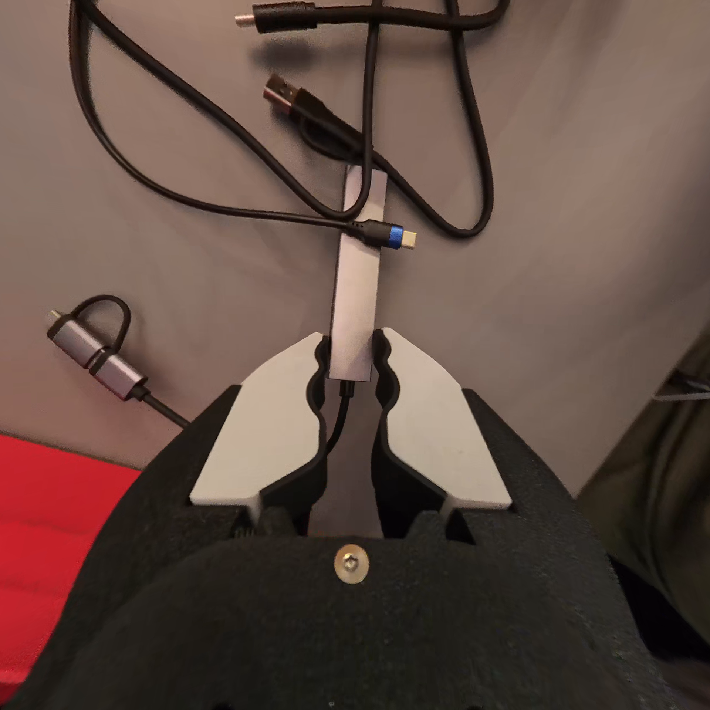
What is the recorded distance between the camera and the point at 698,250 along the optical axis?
19.9cm

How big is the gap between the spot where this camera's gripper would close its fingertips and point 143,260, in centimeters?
11.2

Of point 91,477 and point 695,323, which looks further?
point 695,323

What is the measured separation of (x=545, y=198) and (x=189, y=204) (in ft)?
0.630

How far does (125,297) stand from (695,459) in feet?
1.571

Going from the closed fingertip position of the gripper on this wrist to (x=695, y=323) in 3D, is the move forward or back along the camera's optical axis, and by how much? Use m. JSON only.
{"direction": "forward", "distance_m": 0.074}

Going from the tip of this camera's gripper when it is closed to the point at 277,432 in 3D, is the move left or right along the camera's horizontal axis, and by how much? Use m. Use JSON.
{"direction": "left", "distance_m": 0.019}

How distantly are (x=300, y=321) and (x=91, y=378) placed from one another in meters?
0.118

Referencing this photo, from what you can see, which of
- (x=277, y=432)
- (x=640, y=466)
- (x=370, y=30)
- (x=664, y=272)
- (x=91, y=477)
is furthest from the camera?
(x=640, y=466)

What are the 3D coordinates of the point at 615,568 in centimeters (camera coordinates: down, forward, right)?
(29.2, 40.8, 35.7)

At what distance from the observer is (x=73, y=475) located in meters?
0.160

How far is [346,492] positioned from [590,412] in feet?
0.647

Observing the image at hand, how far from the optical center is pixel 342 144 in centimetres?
14.0

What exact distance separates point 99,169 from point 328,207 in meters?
0.104

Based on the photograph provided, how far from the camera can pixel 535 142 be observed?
16.1 centimetres

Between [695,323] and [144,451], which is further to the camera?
[695,323]

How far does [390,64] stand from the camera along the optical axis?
13.9 centimetres

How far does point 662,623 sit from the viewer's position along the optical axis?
39.0 centimetres

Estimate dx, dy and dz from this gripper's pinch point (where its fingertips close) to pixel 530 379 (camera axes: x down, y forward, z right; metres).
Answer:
(0.026, 0.068, 0.126)

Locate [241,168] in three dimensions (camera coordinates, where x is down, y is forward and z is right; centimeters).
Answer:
(-9.0, 14.3, -5.5)

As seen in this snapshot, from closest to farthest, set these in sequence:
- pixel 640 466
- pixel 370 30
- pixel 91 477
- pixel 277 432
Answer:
pixel 277 432 → pixel 370 30 → pixel 91 477 → pixel 640 466

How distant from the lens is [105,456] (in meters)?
0.180

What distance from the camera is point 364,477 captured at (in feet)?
0.711

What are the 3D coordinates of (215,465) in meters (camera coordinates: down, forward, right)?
(0.026, 0.069, -0.032)

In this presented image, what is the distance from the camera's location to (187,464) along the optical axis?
0.069 metres

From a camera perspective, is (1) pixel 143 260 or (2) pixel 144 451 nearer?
(1) pixel 143 260

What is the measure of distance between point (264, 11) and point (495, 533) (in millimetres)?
187
